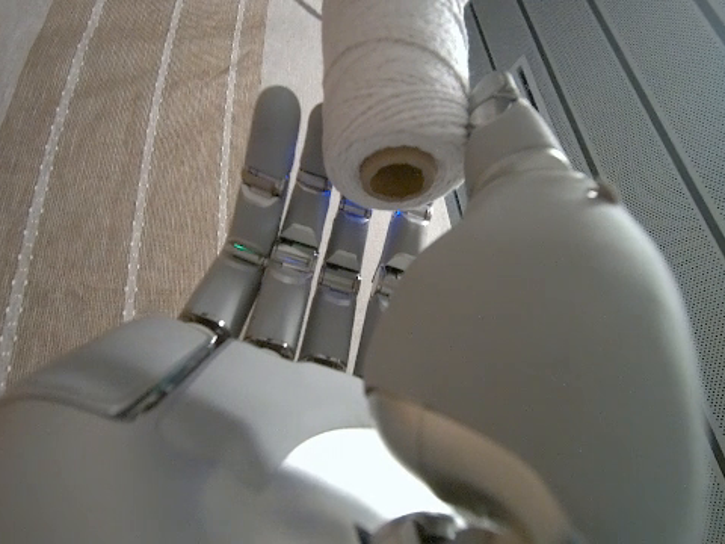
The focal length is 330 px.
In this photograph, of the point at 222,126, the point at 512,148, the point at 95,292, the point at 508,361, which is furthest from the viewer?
the point at 222,126

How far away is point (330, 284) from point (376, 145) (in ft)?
0.157

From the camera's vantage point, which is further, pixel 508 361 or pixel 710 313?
pixel 710 313

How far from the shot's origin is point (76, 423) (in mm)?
48

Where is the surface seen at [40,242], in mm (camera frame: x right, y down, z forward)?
(-386, -32, 381)

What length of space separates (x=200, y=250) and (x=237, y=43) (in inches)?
16.17

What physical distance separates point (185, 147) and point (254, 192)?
505 mm

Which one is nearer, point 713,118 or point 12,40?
point 12,40

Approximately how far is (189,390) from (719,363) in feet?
3.867

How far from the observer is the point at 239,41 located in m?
0.637

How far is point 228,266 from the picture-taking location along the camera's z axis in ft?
0.332

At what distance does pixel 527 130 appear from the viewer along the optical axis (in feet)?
0.275

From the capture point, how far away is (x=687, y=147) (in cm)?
90.3

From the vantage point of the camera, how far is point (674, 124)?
93.1 centimetres

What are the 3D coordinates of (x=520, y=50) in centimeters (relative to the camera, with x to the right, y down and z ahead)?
(60.9, -79.4, 135.5)

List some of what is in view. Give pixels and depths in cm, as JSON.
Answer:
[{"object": "spool", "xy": [396, 89], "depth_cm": 9.3}]

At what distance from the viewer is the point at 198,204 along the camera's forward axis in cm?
49.2

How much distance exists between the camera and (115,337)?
6.3 cm
